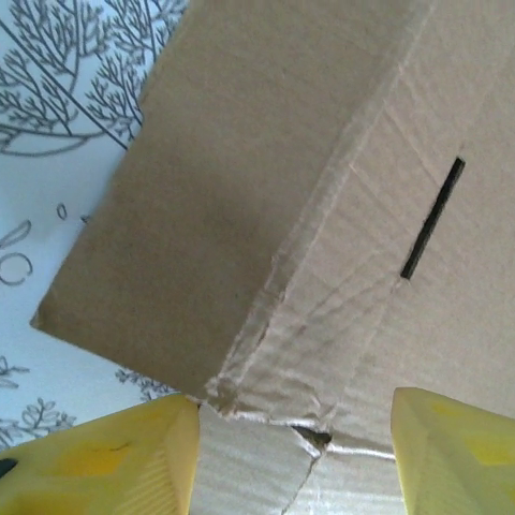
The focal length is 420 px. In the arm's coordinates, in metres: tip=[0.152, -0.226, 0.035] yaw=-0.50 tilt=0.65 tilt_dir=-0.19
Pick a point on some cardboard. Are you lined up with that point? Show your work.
Cardboard: pixel (235, 270)
Going straight down, the gripper lands at: (245, 369)
Error right in the image: about -0.008 m
Error up in the image: about 0.032 m
Image right, in the arm's axes = (cos(yaw), sin(yaw)) = (cos(-0.50), sin(-0.50)) = (0.878, -0.479)
Image up, in the arm's axes = (-sin(yaw), cos(yaw)) = (0.479, 0.878)
Move = error right * image right + error up * image up = -0.008 * (0.878, -0.479) + 0.032 * (0.479, 0.878) = (0.008, 0.032) m
New position = tip + move = (0.152, -0.226) + (0.008, 0.032) = (0.160, -0.194) m
Length of the move = sqrt(0.008^2 + 0.032^2) = 0.033 m
Lined up (within 0.02 m)? 0.033 >= 0.02, so no
